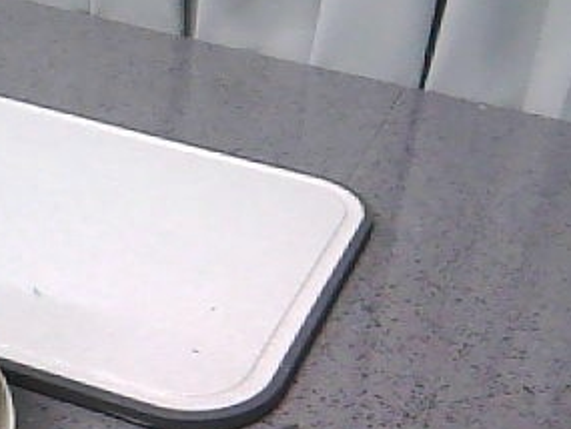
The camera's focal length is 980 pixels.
90 centimeters — is the surface at column 457, row 361 closer than that to the camera? Reply YES or NO.
Answer:
YES
distance camera the surface at column 449, row 139
Answer:
69.0 centimeters
Please determine how far apart the surface at column 563, row 339 and the surface at column 457, row 361 are.
Answer:
6.4 centimeters
Say the depth of the surface at column 209, row 253.
Answer:
50.0 centimeters
How far away from the viewer does the surface at column 461, row 227 sit?
Answer:
57.6 centimeters
Identify the one closer to the camera: the surface at column 443, row 123 or the surface at column 563, row 339.
Answer:
The surface at column 563, row 339
